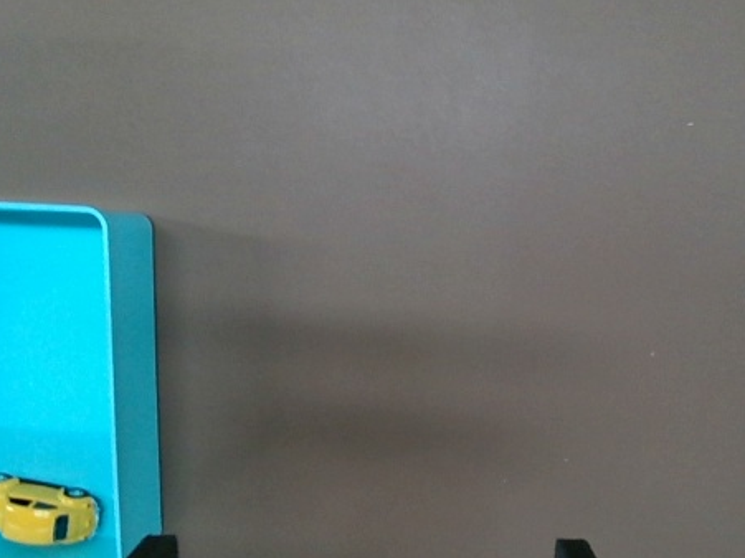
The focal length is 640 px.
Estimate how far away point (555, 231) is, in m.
0.538
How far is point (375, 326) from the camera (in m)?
0.555
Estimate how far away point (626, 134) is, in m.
0.523
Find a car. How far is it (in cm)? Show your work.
Position in the image: (32, 514)
Opposite edges: (30, 543), (42, 483)
Apparent span = sqrt((42 - 30)^2 + (543 - 483)^2) = 61 px
Actual span ≈ 5.0 cm
Distance from the camera = focal length * actual span / apparent span = 640 * 5.0 / 61 = 52.5 cm
